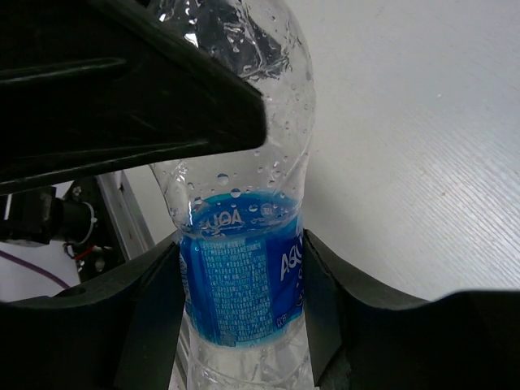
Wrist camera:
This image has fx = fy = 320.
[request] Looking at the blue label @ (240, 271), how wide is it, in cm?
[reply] 4.5 cm
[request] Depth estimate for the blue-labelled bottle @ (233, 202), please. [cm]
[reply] 11.5 cm
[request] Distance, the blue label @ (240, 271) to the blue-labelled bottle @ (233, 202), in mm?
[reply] 24 mm
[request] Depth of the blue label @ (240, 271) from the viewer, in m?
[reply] 0.108 m
